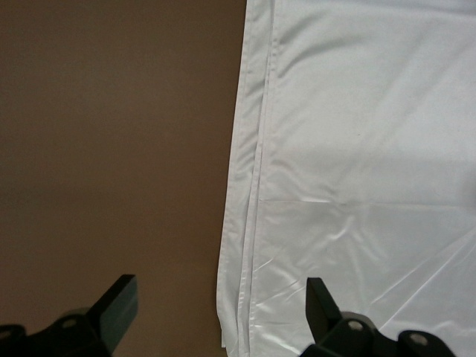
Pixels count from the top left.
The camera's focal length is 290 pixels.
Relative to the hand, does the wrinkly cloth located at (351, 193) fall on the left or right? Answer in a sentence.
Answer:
Compared with the jaws, the wrinkly cloth located at (351, 193) is off to the right.
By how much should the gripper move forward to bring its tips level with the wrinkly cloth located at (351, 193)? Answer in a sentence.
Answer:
The gripper's remaining advance to be level with the wrinkly cloth located at (351, 193) is 34.5 cm.
